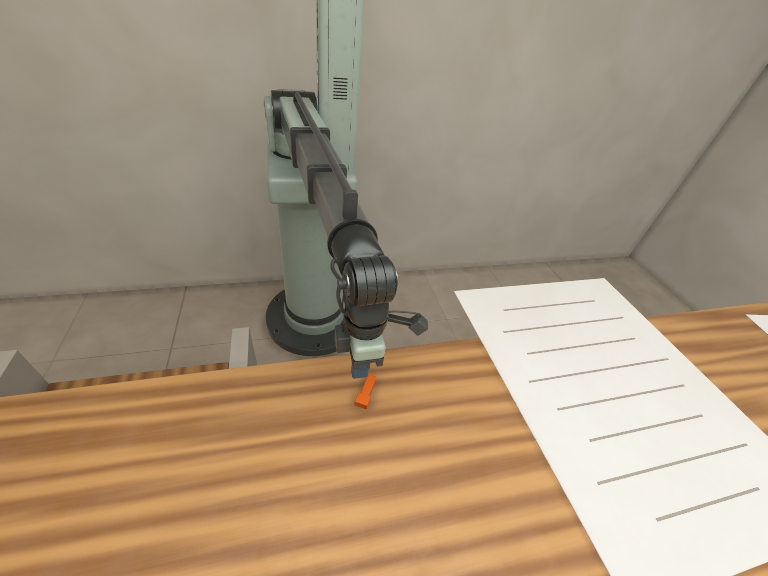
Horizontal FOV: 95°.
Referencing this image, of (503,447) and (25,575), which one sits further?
(503,447)

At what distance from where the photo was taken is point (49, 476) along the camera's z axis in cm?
53.3

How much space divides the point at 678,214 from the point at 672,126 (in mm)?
620

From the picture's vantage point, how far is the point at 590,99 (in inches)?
67.25

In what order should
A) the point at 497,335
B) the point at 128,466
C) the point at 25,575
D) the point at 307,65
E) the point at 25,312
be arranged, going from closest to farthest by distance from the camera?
1. the point at 25,575
2. the point at 128,466
3. the point at 497,335
4. the point at 307,65
5. the point at 25,312

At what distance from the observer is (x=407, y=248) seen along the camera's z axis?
2.071 meters

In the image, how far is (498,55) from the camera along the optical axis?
1477mm

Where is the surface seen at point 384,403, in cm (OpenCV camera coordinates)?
(0.1, 22.4, 68.6)

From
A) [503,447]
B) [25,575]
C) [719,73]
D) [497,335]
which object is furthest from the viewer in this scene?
[719,73]

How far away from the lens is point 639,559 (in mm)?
537

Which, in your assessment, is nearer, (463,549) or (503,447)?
(463,549)

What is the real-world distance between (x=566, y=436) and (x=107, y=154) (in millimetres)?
1792

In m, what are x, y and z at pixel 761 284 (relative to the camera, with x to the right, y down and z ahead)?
(2.025, -0.019, 1.894)

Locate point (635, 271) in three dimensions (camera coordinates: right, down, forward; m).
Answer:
(1.772, -0.116, 2.487)

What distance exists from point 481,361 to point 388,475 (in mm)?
326

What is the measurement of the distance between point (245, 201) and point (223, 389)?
1.195 metres

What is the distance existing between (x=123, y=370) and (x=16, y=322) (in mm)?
612

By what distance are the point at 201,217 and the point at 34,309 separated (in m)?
0.906

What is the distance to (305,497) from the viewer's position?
0.551 metres

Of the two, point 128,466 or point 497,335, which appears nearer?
point 128,466

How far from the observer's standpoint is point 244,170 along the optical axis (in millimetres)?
1550

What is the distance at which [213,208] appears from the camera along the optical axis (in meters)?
1.633

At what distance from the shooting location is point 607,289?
103.3 cm
